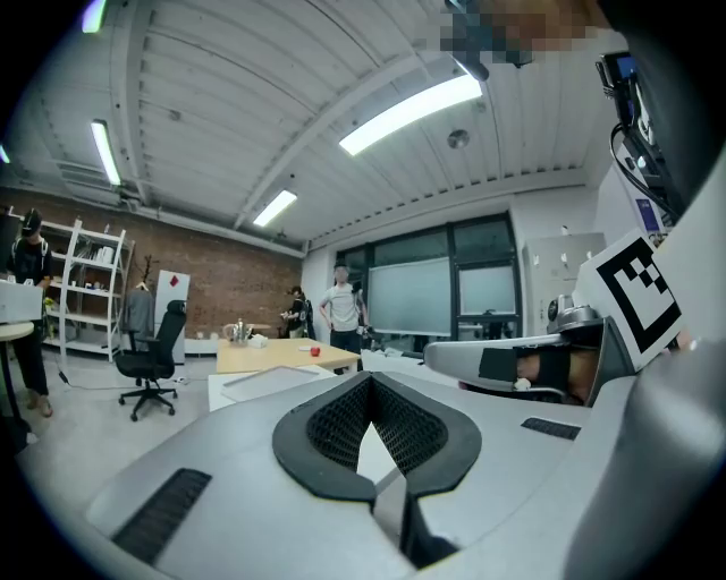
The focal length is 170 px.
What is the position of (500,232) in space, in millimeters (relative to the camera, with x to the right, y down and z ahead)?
(1990, -831, 2147)

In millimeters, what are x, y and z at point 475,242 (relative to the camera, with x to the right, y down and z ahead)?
(1667, -699, 2375)

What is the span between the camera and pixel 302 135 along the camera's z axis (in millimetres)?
1243

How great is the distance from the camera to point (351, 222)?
3.340 meters

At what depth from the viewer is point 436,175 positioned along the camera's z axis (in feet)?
6.382

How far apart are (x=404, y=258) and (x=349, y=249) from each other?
1.442 meters

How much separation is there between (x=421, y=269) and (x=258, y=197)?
111.94 inches

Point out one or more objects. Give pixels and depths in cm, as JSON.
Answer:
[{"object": "wooden table", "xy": [278, 355], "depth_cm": 113.8}]

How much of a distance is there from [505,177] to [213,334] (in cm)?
563.9

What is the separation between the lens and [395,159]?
1752mm

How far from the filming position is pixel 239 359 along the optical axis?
89.1cm

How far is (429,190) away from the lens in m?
2.270

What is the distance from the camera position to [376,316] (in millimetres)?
3278

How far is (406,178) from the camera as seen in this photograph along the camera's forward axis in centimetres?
207.4

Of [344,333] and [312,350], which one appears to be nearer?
[312,350]

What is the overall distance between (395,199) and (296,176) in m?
1.526

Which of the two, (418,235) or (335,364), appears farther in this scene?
(418,235)

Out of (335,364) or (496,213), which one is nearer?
(335,364)
